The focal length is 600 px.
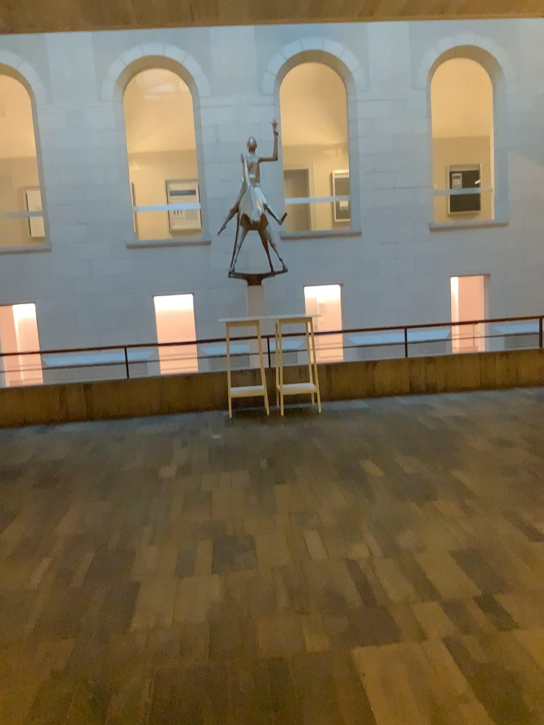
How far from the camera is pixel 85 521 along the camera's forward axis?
4.16m

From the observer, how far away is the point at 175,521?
13.4ft

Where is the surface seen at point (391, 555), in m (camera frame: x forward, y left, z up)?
(3.39, -0.68, -1.13)

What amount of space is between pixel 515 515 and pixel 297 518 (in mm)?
1388

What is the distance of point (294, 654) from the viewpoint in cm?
255

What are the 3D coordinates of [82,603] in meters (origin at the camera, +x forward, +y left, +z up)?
(3.06, 0.96, -1.27)

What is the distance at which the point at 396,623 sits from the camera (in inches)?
107

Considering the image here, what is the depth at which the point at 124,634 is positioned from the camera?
276cm

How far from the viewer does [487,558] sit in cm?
330

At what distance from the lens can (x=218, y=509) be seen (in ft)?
13.9

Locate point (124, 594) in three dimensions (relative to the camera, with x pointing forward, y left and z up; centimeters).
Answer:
(313, 76, -125)

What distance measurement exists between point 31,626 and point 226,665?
1.04 meters

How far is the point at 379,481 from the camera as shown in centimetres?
458

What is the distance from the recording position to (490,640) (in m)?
2.56

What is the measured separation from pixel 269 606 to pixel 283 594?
12cm
